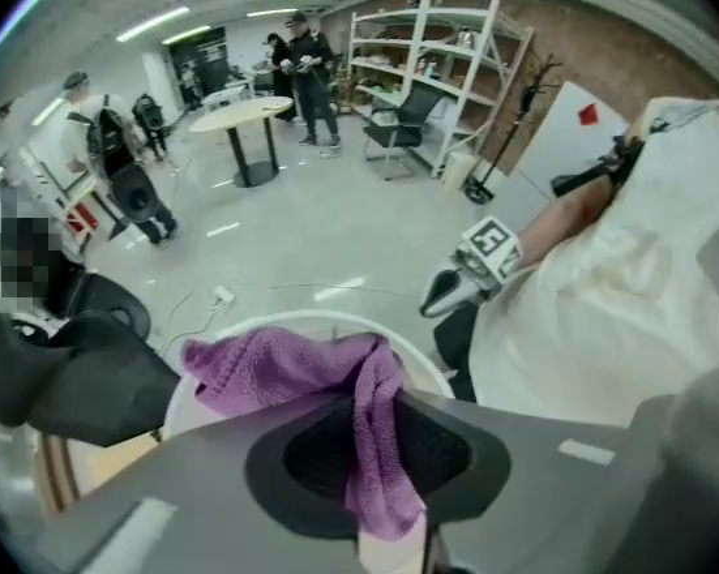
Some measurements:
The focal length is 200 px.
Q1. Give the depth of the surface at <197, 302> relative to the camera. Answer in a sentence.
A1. Its depth is about 1.23 m.

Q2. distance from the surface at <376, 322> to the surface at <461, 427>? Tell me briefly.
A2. 1.22 m or so.

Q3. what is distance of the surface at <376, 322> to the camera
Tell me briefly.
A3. About 1.26 m from the camera.

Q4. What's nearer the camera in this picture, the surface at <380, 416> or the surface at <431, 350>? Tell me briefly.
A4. The surface at <380, 416>, by the look of it.

